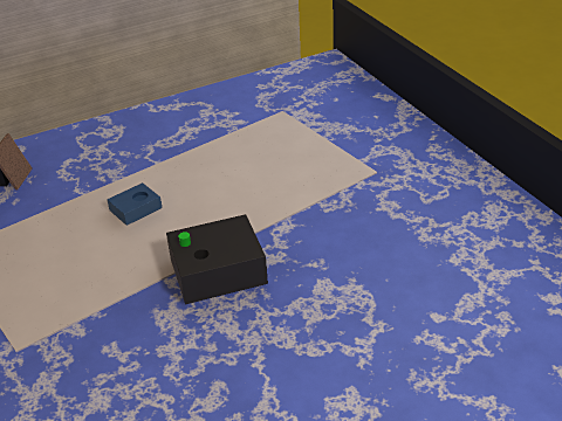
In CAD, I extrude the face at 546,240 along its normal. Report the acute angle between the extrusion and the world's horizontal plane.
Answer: About 90°
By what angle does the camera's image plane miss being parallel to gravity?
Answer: About 37°
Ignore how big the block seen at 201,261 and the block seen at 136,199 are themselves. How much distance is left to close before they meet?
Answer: About 11 cm
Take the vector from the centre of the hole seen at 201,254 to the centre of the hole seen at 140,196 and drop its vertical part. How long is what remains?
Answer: About 21 cm
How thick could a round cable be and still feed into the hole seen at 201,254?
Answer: About 2 cm
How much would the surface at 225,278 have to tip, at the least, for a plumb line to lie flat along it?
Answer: About 0°
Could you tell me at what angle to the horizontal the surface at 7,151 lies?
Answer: About 71°
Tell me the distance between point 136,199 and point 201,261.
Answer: About 23 cm
